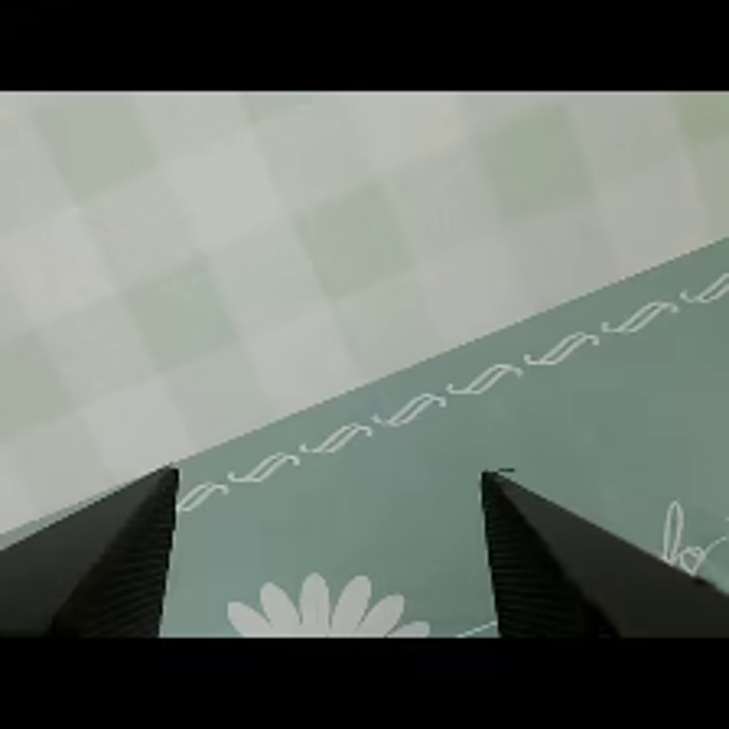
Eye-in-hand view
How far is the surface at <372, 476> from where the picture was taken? 348 millimetres
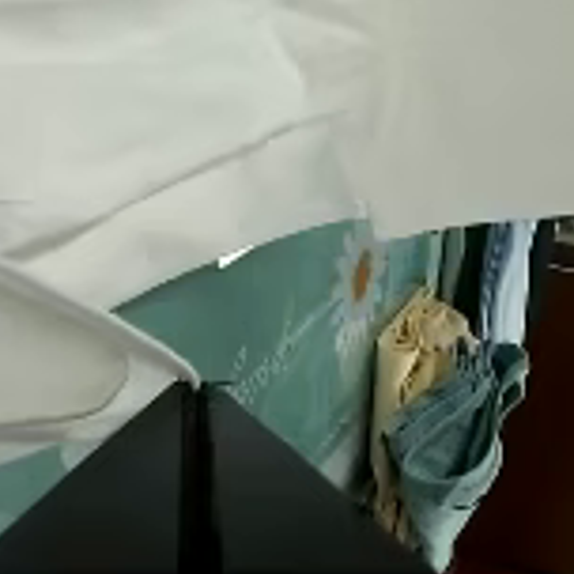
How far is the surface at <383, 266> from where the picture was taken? 709 millimetres
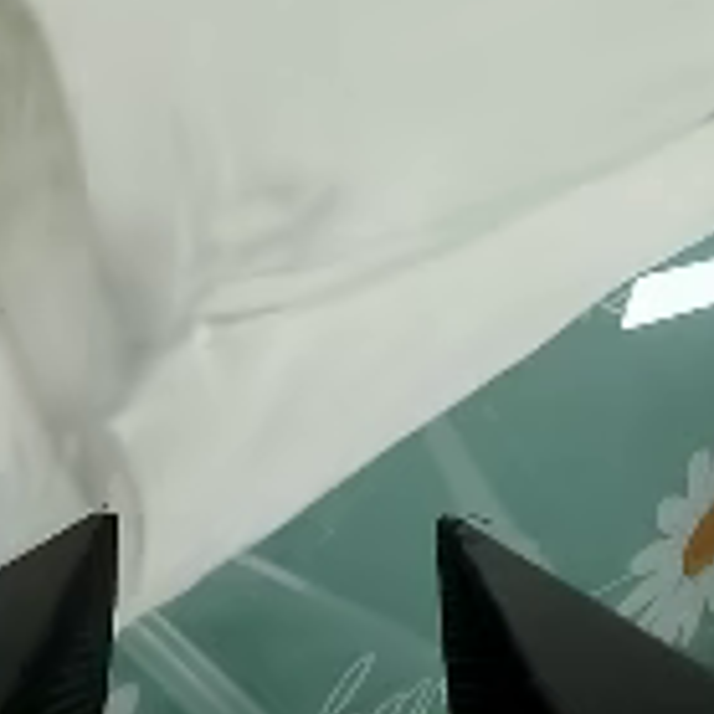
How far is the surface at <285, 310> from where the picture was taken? 243 millimetres
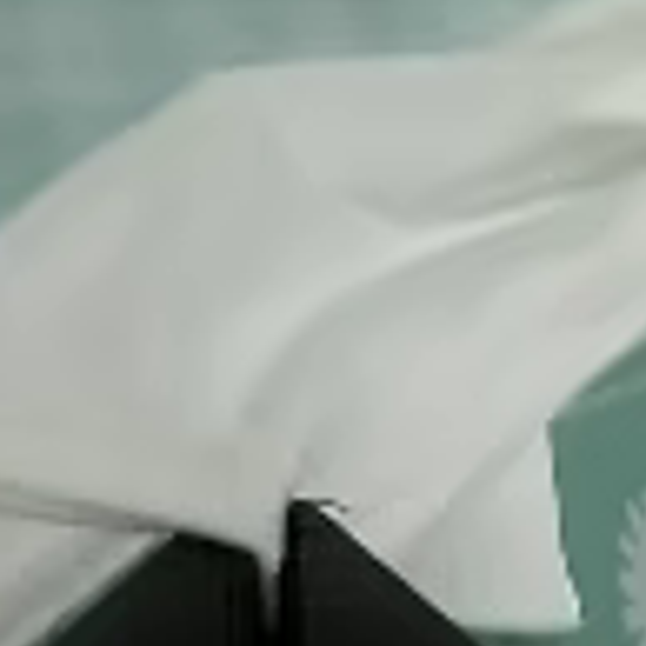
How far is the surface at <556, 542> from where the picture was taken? 771 millimetres
